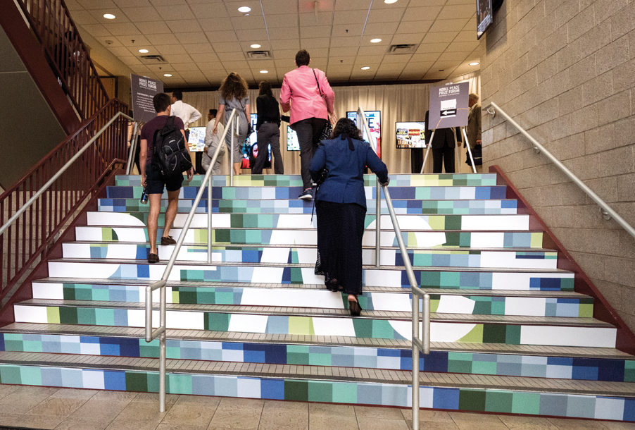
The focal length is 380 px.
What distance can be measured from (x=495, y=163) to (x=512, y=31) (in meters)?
1.34

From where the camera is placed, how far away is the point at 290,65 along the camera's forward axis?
8.75 metres

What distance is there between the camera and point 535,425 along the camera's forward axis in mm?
2047

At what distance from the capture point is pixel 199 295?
2807mm

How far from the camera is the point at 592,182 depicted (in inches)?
108

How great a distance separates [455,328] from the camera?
8.15 ft

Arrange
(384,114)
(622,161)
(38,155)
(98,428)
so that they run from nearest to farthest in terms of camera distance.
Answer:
1. (98,428)
2. (622,161)
3. (38,155)
4. (384,114)

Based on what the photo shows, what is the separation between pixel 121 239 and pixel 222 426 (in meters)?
2.23

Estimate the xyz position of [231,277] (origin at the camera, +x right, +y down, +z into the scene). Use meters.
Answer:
(-0.68, 0.49, 2.98)

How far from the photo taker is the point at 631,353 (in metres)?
2.31

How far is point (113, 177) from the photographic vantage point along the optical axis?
4.43 m

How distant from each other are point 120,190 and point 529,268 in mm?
4139

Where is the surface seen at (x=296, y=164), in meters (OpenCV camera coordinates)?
(-0.59, -1.37, 10.27)

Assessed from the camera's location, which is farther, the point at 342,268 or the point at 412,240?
the point at 412,240

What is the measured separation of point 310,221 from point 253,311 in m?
1.18

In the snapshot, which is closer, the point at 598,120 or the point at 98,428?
the point at 98,428

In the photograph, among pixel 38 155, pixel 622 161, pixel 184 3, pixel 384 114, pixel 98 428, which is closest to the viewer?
pixel 98 428

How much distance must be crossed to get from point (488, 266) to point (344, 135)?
1584 mm

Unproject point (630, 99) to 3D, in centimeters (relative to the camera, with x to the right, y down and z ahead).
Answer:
(197, -73, 237)

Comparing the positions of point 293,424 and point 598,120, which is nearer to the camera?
point 293,424

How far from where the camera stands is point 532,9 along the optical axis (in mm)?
3447

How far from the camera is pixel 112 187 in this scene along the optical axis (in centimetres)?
422

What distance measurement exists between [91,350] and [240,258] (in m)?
1.22
